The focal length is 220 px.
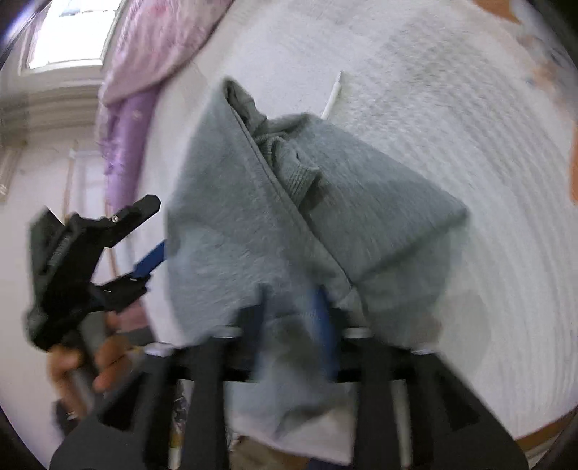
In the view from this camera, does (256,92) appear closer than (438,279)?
No

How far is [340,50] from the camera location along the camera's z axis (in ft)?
0.458

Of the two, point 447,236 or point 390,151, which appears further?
point 390,151

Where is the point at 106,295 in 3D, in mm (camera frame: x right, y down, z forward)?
(-200, 65, 176)

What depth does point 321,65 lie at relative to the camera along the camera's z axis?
156mm

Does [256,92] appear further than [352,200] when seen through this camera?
Yes

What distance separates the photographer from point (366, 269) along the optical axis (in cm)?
13.4

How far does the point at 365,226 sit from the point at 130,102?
77.6 cm

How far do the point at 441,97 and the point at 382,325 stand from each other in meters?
0.164

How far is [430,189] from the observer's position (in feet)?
0.381

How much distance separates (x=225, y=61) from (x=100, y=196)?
254.6cm

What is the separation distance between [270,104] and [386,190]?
15.6 centimetres

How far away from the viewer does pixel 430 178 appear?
0.396ft

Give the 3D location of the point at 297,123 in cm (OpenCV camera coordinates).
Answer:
(0.7, -8.6, 15.7)

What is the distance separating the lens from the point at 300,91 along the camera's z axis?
7.00 inches

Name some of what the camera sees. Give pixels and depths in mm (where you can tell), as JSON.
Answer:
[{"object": "white fleece blanket", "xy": [452, 127], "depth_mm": 102}, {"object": "grey sweatshirt", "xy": [253, 217]}]

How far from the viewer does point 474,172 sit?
98 mm

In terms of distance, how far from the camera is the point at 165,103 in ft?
1.476
